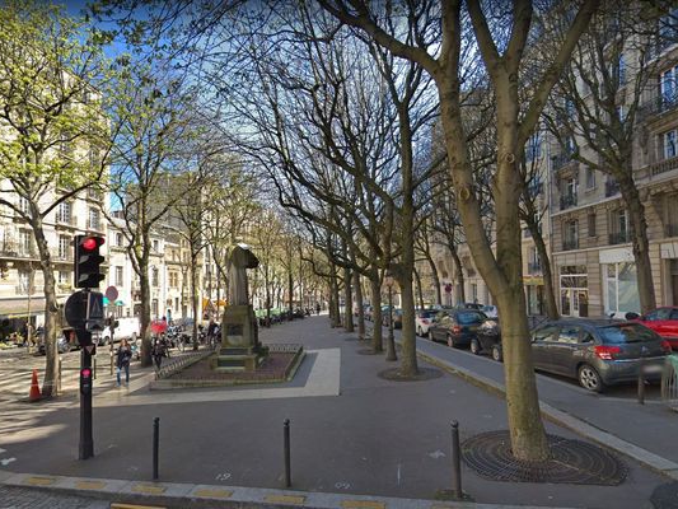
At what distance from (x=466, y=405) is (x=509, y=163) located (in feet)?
16.7

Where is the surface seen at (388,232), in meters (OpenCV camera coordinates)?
(1.50, -0.67, 13.33)

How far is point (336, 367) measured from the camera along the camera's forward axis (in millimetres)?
14295

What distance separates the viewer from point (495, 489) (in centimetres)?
490

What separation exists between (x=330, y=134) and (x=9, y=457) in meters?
8.94

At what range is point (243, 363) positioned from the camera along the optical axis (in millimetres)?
14174

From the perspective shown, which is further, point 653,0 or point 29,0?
point 29,0

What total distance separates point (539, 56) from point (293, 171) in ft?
35.0

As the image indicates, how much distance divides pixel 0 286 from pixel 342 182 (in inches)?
1153

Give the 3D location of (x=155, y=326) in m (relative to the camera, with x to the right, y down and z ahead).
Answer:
(-10.67, 4.19, 26.09)

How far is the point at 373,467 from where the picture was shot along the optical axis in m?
5.71

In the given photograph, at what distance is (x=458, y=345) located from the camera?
1812 cm

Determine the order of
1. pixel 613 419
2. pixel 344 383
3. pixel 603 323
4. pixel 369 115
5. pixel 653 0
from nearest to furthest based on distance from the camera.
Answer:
pixel 653 0 < pixel 613 419 < pixel 603 323 < pixel 344 383 < pixel 369 115

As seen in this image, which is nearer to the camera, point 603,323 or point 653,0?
point 653,0

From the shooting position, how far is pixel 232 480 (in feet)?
18.5

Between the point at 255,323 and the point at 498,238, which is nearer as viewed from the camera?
the point at 498,238

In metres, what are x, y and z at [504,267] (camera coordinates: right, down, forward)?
(2.14, 0.17, 5.67)

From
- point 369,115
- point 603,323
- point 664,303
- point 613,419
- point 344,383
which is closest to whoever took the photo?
point 613,419

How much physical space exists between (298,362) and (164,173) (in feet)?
29.7

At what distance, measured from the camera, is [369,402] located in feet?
30.2

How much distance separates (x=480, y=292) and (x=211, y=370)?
3863 cm

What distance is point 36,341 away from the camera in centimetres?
2865

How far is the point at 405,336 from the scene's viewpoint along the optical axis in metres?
11.8
